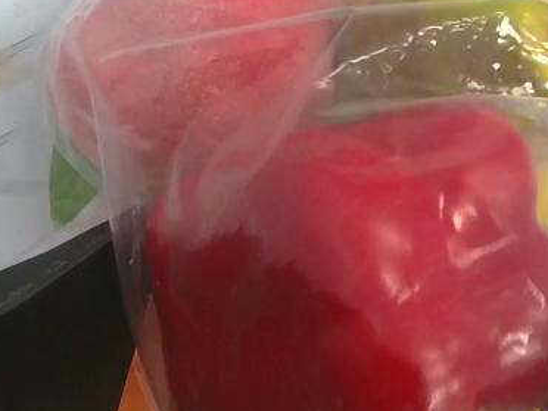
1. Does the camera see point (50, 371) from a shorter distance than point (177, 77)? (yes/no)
yes
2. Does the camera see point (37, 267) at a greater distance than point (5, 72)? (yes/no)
no
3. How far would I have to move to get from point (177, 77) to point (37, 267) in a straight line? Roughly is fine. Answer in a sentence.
The direct distance between point (177, 77) and point (37, 267) works out to 5 centimeters.
